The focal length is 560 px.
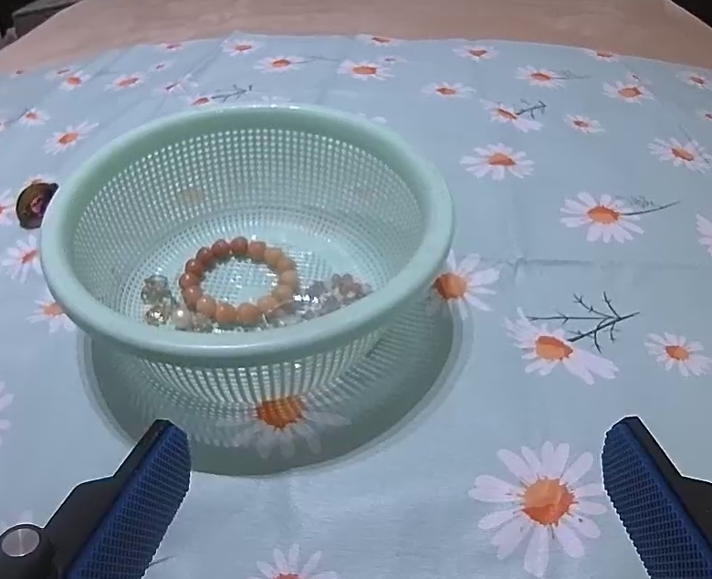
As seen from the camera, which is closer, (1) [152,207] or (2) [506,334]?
(2) [506,334]

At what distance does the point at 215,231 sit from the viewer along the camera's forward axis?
1.214 feet

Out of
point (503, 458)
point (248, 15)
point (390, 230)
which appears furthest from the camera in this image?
point (248, 15)

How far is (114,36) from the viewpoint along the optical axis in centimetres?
84.4

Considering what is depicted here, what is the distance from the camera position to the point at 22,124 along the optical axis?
1.799 feet

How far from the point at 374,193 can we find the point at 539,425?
0.557 ft

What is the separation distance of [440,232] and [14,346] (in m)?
0.260

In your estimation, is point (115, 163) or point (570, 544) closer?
point (570, 544)

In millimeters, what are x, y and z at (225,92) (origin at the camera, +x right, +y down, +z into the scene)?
(-138, -203, 548)

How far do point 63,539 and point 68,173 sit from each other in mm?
460

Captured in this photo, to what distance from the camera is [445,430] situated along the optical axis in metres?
0.256

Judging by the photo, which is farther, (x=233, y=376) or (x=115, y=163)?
(x=115, y=163)

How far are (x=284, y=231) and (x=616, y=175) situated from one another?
26.9 cm

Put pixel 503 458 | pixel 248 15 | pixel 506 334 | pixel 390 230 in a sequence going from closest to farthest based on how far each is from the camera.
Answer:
pixel 503 458
pixel 506 334
pixel 390 230
pixel 248 15

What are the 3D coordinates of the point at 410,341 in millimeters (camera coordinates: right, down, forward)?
(29, 28, 302)

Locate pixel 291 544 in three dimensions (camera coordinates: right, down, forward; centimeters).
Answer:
(-2.8, 10.7, 21.8)

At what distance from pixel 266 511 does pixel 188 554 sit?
0.132 ft

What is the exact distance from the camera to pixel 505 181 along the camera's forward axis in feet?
1.356

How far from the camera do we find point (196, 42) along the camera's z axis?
729mm

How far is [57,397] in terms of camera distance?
272 millimetres

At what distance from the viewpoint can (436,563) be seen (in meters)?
0.209

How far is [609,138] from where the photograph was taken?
467 mm

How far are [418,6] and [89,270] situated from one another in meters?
0.764
